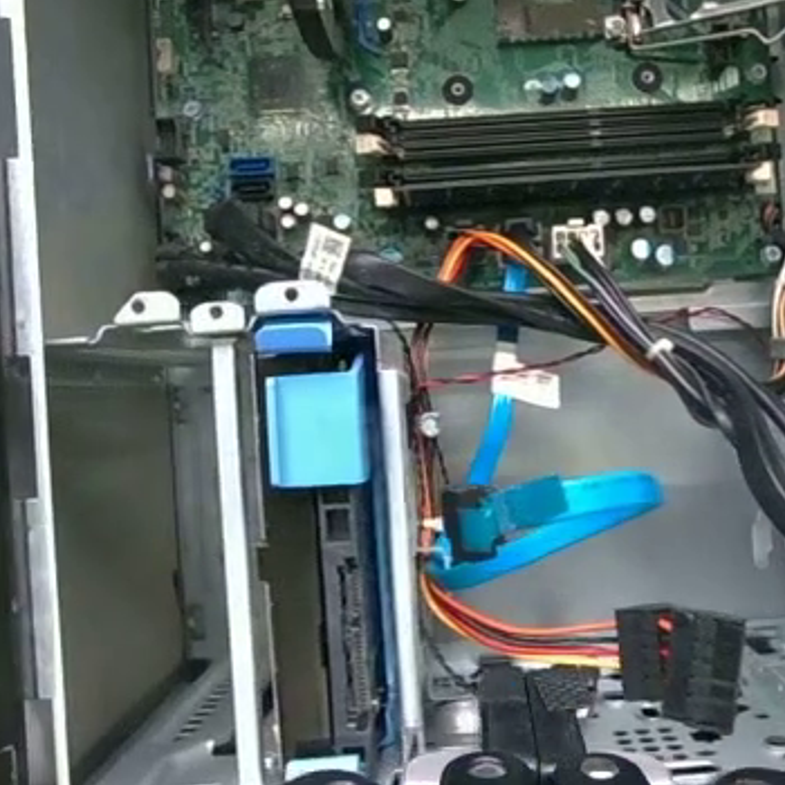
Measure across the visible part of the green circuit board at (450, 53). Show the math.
True size ≈ 24.2 cm
Edges: (153, 53), (768, 53)
Apparent size = 768 - 153 = 615 px
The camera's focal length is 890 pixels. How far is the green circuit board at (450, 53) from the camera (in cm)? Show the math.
Depth = focal length · true size / apparent size = 890 · 24.2 / 615 = 35.0 cm
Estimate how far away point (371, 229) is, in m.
0.349
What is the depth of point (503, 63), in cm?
35.2
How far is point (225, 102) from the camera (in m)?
0.350
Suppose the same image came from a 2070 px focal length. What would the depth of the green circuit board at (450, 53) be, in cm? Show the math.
Depth = focal length · true size / apparent size = 2070 · 24.2 / 615 = 81.5 cm
